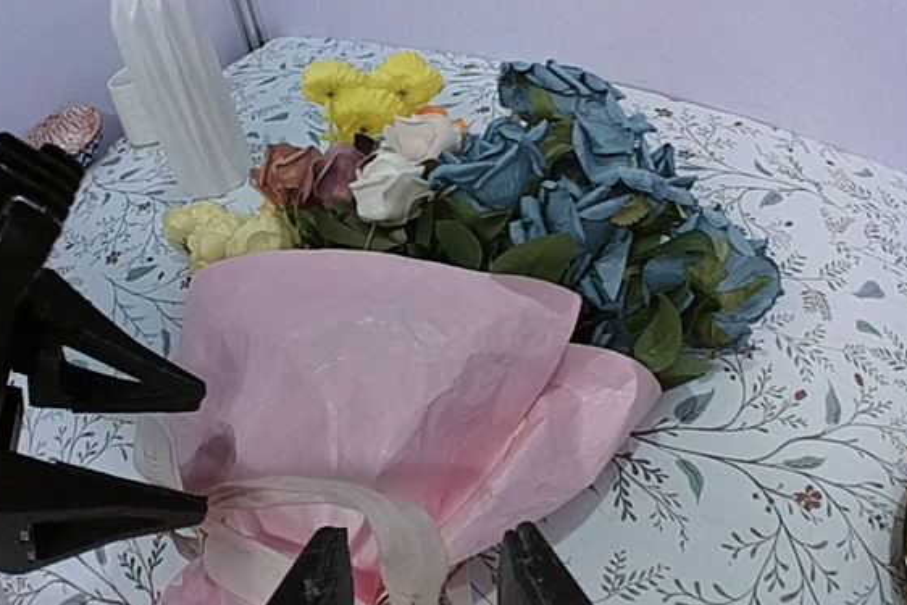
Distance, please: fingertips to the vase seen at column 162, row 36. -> Estimated at 43.5 centimeters.
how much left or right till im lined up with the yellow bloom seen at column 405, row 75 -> 0.9 centimeters left or so.
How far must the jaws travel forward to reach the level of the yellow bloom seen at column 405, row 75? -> 41.5 centimeters forward.
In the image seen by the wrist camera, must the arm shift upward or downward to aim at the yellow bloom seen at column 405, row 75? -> Up from the camera's view.
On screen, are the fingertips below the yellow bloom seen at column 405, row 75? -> Yes.
